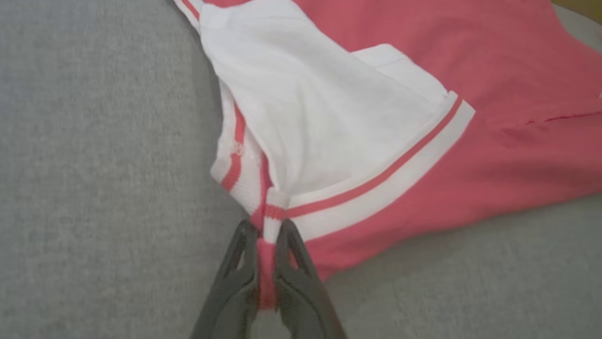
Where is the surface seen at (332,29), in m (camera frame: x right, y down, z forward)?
(0.019, -0.088, 0.215)

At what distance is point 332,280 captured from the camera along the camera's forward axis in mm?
132

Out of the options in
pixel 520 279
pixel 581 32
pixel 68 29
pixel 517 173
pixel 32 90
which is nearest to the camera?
pixel 32 90

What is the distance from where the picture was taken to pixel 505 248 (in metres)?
0.176

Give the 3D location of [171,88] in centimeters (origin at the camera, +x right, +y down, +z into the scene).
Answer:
(-6.2, -3.8, 15.1)

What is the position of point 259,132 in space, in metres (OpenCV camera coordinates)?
(-0.016, -0.014, 0.127)

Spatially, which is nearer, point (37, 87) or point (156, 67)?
point (37, 87)

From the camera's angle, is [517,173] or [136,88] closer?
[136,88]

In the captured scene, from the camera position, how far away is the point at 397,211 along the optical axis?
0.144 m

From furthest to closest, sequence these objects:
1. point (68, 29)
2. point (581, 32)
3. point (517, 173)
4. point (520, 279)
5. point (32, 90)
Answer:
1. point (581, 32)
2. point (517, 173)
3. point (520, 279)
4. point (68, 29)
5. point (32, 90)

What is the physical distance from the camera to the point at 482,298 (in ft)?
0.513

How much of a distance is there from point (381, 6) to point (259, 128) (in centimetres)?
18.2

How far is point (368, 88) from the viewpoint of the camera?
0.166 metres

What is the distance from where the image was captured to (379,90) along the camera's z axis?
168 millimetres

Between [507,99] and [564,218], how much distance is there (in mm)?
87

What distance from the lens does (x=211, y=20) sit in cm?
16.9

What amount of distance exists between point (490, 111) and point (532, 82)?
0.066m

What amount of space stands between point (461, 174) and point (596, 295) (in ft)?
0.365

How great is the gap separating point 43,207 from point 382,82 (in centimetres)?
15.8

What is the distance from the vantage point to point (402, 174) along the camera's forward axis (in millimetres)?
152

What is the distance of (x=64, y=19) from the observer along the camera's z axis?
0.501 ft

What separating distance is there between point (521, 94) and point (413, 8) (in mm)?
102

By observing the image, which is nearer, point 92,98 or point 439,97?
point 92,98
